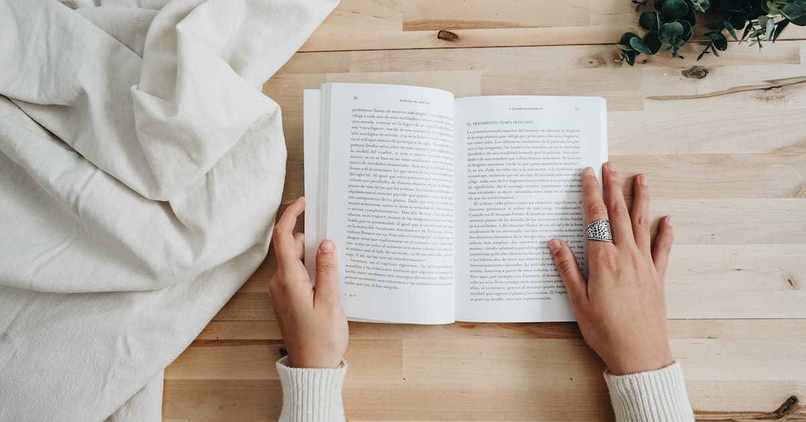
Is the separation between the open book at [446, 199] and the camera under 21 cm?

no

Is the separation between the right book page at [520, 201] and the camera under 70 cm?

yes

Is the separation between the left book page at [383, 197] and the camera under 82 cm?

yes

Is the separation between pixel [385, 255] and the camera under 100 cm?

yes

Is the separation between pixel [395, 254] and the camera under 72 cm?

yes

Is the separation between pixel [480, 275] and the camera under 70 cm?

yes

